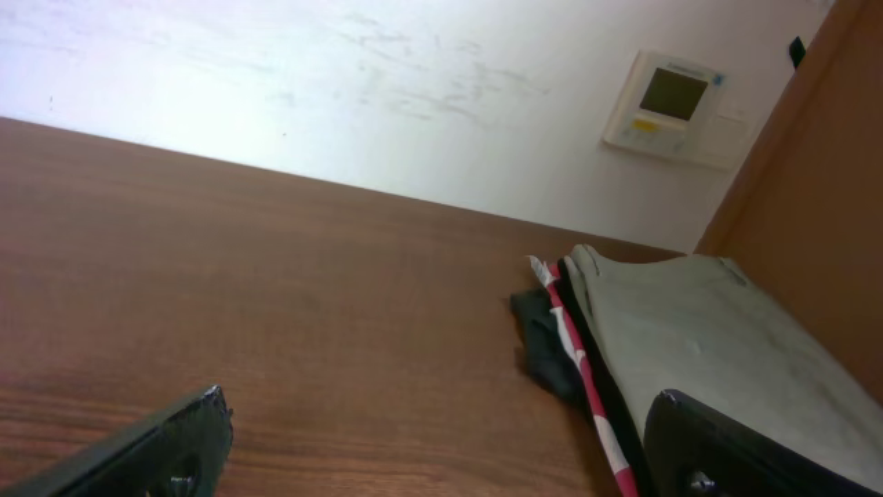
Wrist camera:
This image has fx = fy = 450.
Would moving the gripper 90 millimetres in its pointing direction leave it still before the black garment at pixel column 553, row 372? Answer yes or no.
Yes

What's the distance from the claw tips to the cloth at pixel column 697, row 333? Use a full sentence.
The gap from the gripper tips to the cloth at pixel column 697, row 333 is around 40.3 centimetres.

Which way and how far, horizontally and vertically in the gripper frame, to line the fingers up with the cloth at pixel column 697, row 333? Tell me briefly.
Move the gripper 24.0 centimetres right and 17.4 centimetres down.

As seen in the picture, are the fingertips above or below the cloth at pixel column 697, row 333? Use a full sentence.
The fingertips appear below the cloth at pixel column 697, row 333 in the picture.

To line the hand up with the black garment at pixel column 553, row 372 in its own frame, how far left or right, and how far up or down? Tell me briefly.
Shift 9.4 centimetres right and 17.3 centimetres down.

